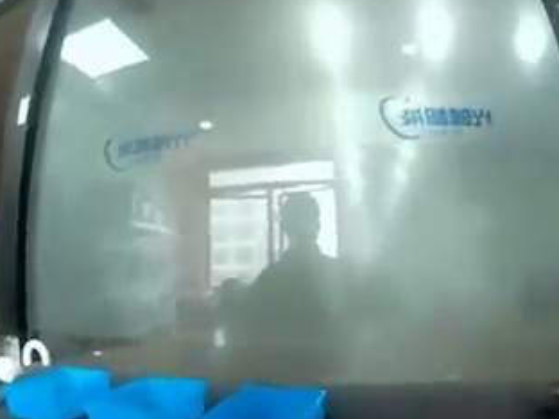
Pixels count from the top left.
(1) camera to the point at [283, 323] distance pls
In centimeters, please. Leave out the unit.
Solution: 71.8
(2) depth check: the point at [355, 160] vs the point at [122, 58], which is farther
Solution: point at [122, 58]
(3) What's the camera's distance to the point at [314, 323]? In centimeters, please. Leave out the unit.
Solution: 70.6
